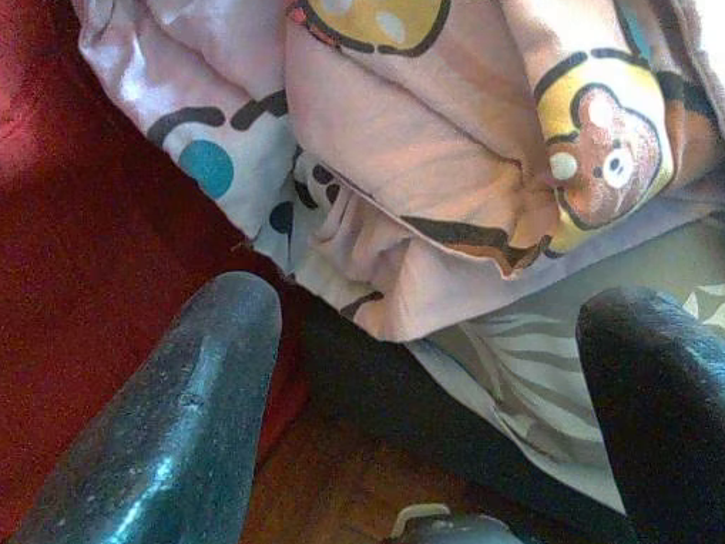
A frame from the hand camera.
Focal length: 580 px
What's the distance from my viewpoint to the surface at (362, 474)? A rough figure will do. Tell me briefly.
60 centimetres from the camera.
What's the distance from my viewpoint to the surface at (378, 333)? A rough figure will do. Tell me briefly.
29 centimetres from the camera.
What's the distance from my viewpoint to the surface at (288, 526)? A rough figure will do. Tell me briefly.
58 centimetres from the camera.
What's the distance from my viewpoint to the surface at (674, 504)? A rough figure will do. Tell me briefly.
7 centimetres from the camera.
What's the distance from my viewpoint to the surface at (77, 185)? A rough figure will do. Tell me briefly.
32 centimetres from the camera.
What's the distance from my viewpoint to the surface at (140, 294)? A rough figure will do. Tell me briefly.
41 centimetres from the camera.
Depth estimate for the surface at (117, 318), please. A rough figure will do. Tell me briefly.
Close to 40 centimetres.
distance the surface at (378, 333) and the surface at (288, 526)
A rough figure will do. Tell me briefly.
roughly 37 centimetres
